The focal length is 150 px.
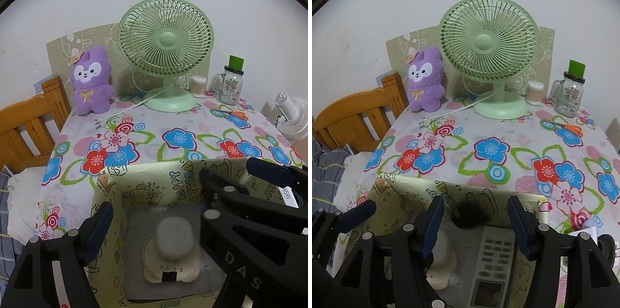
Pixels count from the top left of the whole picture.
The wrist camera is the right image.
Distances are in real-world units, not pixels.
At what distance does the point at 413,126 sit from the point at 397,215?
289 mm

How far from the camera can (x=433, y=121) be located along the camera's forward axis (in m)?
0.41

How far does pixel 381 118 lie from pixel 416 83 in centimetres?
30.1

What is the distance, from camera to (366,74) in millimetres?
450

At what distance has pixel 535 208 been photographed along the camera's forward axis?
122 mm

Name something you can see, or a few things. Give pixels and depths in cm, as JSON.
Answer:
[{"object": "green desk fan", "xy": [488, 47], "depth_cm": 22.2}, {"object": "flowered table", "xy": [524, 142], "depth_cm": 31.2}, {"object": "purple plush", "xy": [425, 80], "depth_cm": 39.4}, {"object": "cotton swab tub", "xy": [534, 92], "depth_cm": 40.5}, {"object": "grey remote control", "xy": [493, 263], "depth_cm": 13.5}]

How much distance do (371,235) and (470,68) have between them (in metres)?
0.33

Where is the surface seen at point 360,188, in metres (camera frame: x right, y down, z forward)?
(-0.251, 0.076, 0.269)

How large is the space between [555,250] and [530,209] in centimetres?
8.6

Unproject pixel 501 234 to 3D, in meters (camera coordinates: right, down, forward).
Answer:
(0.044, 0.101, 0.160)

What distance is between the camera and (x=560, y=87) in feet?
1.14

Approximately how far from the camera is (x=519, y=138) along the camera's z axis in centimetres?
32.2

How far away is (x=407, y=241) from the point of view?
6.3 cm

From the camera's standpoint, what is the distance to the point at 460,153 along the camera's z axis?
12.11 inches

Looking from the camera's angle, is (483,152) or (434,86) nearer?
(483,152)

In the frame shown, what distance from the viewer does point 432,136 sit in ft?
1.17

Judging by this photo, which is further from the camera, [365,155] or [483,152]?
[365,155]

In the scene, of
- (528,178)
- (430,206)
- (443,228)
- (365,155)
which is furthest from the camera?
(365,155)
